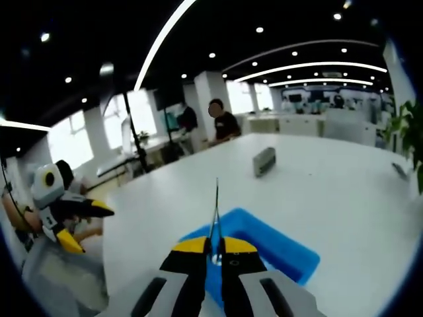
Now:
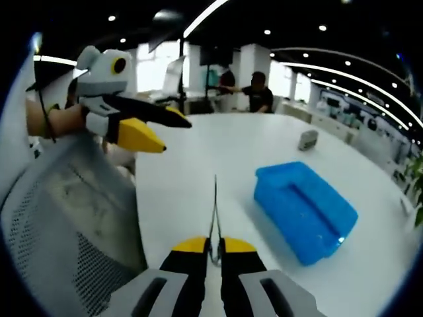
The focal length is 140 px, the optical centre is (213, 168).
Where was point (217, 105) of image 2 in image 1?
[186, 144]
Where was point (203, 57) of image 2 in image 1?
[158, 102]
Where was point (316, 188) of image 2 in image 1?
[264, 235]
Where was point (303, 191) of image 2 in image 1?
[252, 239]
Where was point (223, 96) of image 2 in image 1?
[190, 132]
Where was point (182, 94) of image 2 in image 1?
[141, 151]
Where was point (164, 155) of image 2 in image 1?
[122, 228]
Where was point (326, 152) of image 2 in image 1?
[291, 162]
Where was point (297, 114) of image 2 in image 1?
[263, 126]
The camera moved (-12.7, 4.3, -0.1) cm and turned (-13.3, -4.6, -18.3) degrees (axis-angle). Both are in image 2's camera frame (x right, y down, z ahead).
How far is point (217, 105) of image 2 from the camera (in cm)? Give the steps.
In image 1: (186, 144)
Lens distortion: too large to triangulate
Estimated depth ≈ 218.1 cm
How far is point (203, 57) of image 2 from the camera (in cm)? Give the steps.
In image 1: (158, 102)
Lens distortion: too large to triangulate
Estimated depth ≈ 146.5 cm
